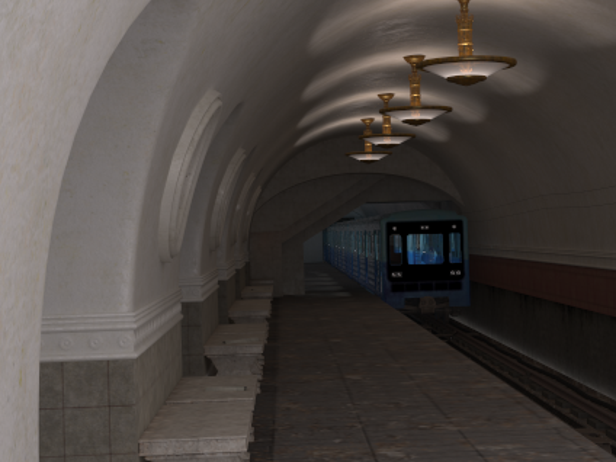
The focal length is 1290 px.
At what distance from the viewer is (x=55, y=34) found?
3834 millimetres

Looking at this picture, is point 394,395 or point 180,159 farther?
point 394,395

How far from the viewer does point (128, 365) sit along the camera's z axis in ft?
23.9

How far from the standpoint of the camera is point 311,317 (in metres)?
25.0

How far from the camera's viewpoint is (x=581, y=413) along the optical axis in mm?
17536

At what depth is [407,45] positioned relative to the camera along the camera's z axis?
16.4 metres

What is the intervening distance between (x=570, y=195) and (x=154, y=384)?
13038 mm

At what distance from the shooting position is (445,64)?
40.6ft

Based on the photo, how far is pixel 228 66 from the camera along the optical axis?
904 cm

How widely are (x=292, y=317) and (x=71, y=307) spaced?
17.9 metres

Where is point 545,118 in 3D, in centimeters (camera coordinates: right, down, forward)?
(348, -165, 1868)

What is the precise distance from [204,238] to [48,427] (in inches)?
250

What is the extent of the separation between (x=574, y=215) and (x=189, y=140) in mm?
13001

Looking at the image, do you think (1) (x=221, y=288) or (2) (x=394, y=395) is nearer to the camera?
(2) (x=394, y=395)

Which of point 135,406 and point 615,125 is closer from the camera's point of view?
point 135,406

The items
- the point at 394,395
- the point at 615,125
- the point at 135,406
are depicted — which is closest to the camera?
the point at 135,406

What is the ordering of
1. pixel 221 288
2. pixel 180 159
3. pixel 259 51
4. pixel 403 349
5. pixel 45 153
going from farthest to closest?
pixel 221 288, pixel 403 349, pixel 259 51, pixel 180 159, pixel 45 153

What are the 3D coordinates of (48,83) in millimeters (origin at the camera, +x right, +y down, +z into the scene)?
(-786, -449, 3968)

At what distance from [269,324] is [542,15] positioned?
11.1 meters

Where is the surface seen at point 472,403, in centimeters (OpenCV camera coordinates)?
(155, 161, 1202)

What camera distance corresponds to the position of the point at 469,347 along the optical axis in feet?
91.1

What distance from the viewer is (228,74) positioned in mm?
9368

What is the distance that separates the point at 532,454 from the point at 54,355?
12.2ft
